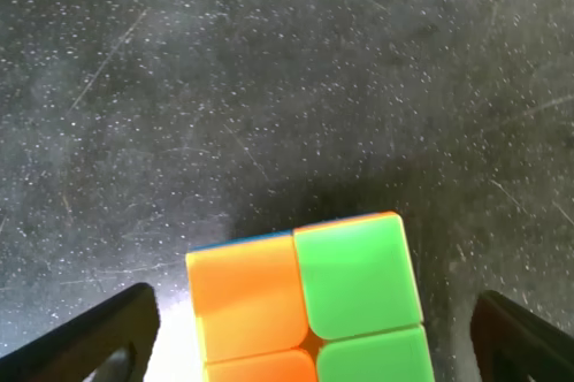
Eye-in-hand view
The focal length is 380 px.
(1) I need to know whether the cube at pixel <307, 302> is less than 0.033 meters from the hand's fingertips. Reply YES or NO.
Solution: YES
